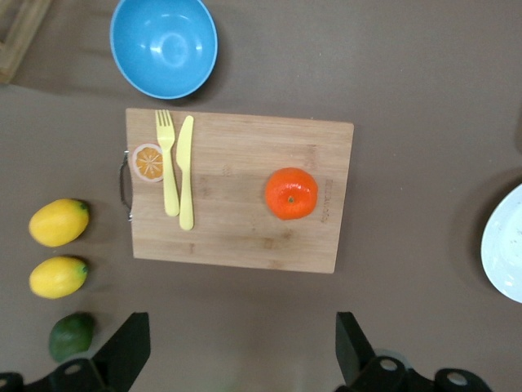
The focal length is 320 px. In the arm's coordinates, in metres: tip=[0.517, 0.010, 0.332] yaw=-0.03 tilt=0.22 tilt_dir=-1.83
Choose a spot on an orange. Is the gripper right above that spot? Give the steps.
Orange: at (290, 191)
Spot straight below the gripper: (266, 182)
Error right in the picture: about 0.032 m
Error up in the picture: about -0.006 m
Picture right, in the arm's axes = (cos(yaw), sin(yaw)) = (cos(-0.03), sin(-0.03)) = (1.000, -0.030)
Picture up, in the arm's axes = (-sin(yaw), cos(yaw)) = (0.030, 1.000)
Move = error right * picture right + error up * picture up = 0.032 * (1.000, -0.030) + (-0.006) * (0.030, 1.000) = (0.032, -0.007) m
Goal = tip + move = (0.517, 0.010) + (0.032, -0.007) = (0.549, 0.003) m
Length of the move = sqrt(0.032^2 + (-0.007)^2) = 0.033 m
Lined up (within 0.02 m)? 0.033 >= 0.02, so no
